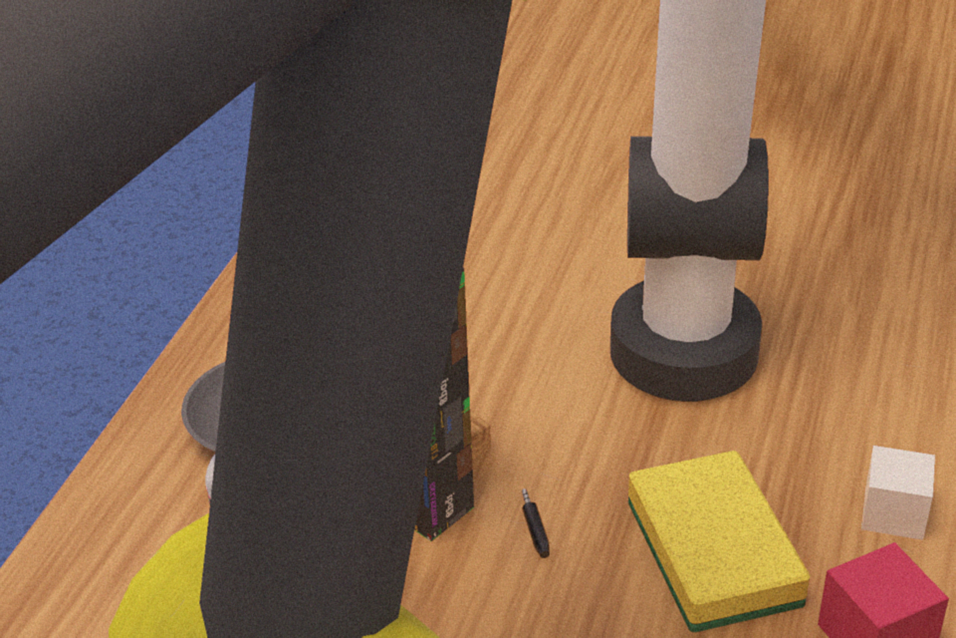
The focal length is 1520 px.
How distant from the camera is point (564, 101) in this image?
4.031ft

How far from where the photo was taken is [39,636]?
808 millimetres

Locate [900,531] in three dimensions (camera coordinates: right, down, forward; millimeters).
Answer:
(235, 118, 845)

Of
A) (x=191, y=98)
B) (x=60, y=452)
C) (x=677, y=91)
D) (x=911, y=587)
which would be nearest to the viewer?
(x=191, y=98)

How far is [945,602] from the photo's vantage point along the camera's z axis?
0.758 m

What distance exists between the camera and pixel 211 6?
389mm

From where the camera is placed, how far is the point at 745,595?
0.789m

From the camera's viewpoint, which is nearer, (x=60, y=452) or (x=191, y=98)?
(x=191, y=98)

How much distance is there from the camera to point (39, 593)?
2.729ft

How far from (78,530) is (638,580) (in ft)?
1.045

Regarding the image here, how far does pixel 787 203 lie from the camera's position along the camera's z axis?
1.106 meters

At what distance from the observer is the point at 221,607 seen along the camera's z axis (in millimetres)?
567

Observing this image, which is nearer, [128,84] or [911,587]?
[128,84]

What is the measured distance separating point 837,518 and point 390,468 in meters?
0.405

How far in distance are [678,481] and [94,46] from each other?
0.544 meters

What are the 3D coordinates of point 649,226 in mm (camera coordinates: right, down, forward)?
(98, -53, 870)

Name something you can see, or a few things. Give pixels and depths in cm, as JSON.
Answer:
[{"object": "plug", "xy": [535, 526], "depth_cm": 84.9}, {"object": "cube", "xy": [881, 598], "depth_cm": 75.7}]

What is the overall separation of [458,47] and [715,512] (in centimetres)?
43.6
